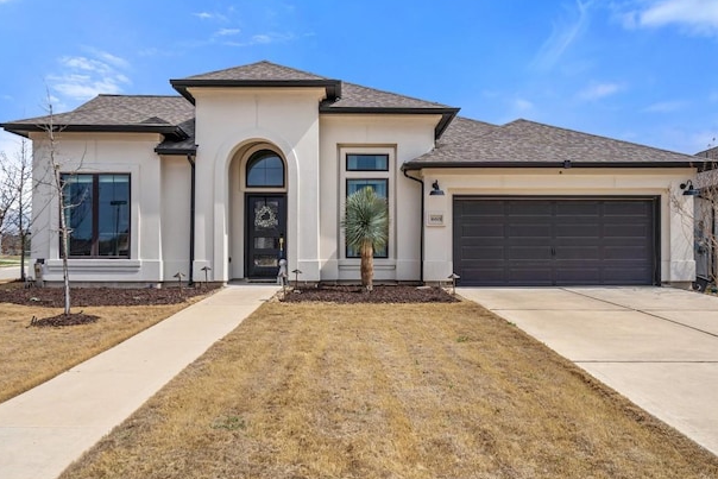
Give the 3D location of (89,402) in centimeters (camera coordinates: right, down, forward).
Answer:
(-262, 158, 450)

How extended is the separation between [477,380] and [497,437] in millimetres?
1418

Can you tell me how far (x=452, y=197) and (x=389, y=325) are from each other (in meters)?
5.84

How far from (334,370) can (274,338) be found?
76.6 inches

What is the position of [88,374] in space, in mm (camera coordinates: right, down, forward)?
(-3135, 1572, 5370)

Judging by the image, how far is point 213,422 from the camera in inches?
152

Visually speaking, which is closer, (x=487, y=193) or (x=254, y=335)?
(x=254, y=335)

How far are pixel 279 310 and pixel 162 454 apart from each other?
5920 mm

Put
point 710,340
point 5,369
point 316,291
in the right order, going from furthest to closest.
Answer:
1. point 316,291
2. point 710,340
3. point 5,369

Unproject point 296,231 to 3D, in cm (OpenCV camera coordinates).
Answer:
(-168, -22, 1242)

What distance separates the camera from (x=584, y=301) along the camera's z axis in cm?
1028

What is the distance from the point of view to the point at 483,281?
12.8 metres

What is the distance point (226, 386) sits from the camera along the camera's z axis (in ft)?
15.7

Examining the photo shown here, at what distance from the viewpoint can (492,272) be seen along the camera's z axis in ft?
42.0

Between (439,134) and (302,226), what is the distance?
518cm

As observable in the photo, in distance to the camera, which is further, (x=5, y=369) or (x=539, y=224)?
(x=539, y=224)

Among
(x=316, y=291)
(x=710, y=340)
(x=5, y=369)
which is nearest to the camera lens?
(x=5, y=369)

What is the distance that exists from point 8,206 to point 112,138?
16.8ft

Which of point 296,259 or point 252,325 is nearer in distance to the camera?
point 252,325

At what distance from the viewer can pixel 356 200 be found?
11518 millimetres

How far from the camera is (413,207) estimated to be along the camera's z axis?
13.0 meters

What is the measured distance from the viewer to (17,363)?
19.0ft

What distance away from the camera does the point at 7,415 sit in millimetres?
4171
